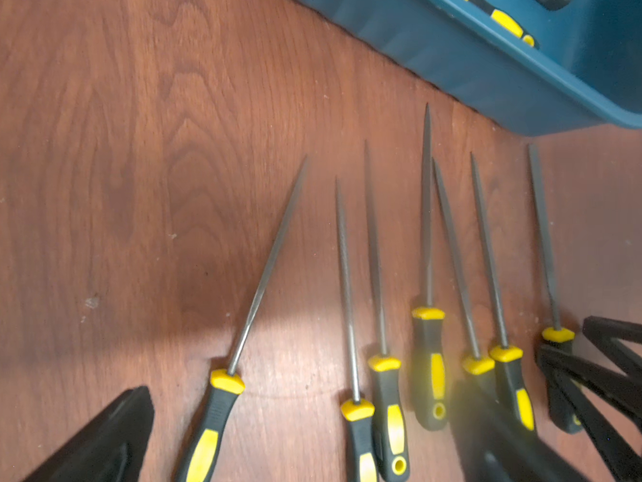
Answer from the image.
Prompt: What's the remaining forward stroke to the blue storage box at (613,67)?
Response: 15.6 cm

Prompt: I need to center on the blue storage box. Shift left or right?
Response: right

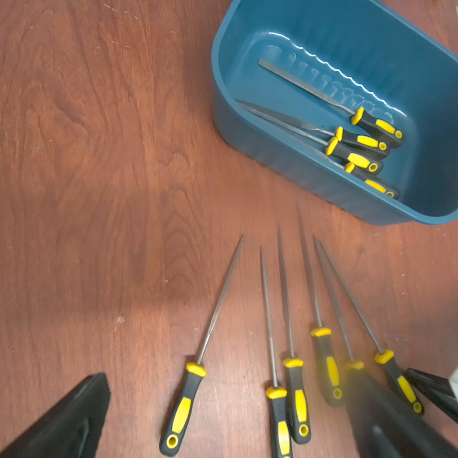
Prompt: What's the remaining forward stroke to the blue storage box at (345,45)?
Response: 26.0 cm

Prompt: I need to center on the blue storage box. Shift left or right?
Response: right

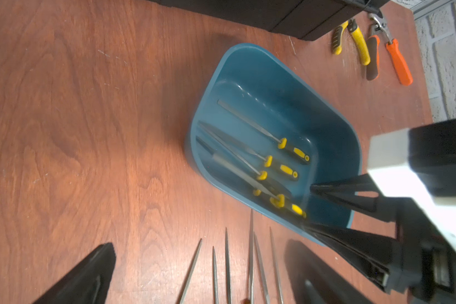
Prompt: What's the remaining forward stroke to the blue storage box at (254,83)?
Response: 21.4 cm

Prompt: I need to center on the blue storage box. Shift left or right?
Response: right

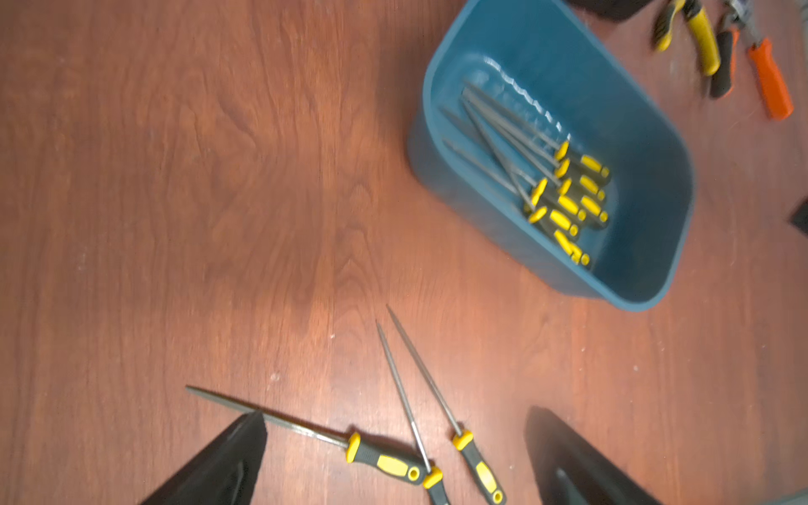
Prompt: What's the remaining forward stroke to the blue storage box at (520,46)?
Response: 23.6 cm

Prompt: I need to center on the blue storage box. Shift left or right?
Response: right

